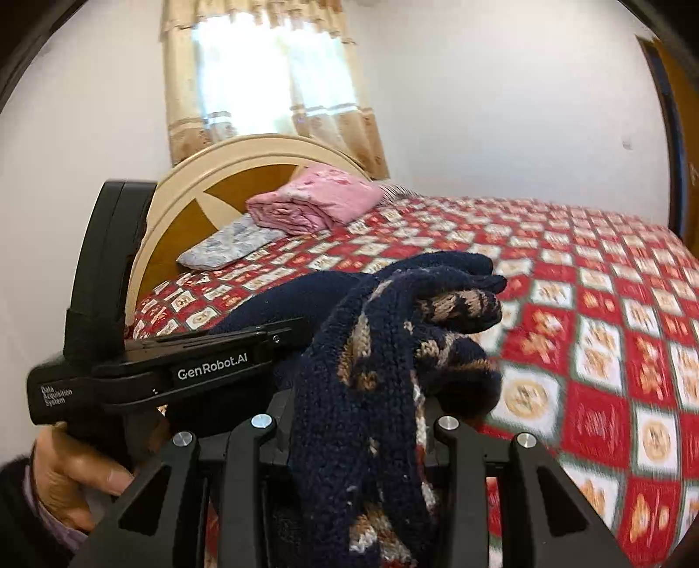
<question>At which pixel can you see the sweater, and how far away, in inches?</question>
<answer>(385, 350), 3.3 inches</answer>
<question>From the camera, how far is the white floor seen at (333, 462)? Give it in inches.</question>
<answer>Not visible</answer>
<question>distance camera the cream headboard seen at (245, 153)
Give it in inches.</question>
<answer>43.9</answer>
